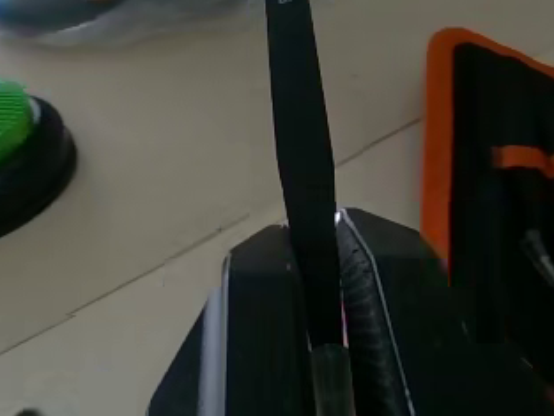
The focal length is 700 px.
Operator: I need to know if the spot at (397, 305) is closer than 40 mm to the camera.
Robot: Nope
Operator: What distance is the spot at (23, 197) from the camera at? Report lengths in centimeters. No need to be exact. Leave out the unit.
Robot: 26
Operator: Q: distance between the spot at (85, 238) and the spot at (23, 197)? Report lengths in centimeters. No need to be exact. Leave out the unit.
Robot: 3
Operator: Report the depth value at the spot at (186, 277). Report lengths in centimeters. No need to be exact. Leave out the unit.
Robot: 24
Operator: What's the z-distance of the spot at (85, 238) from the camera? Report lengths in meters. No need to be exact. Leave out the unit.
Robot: 0.26
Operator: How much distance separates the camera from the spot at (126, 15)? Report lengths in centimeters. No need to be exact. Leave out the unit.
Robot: 35
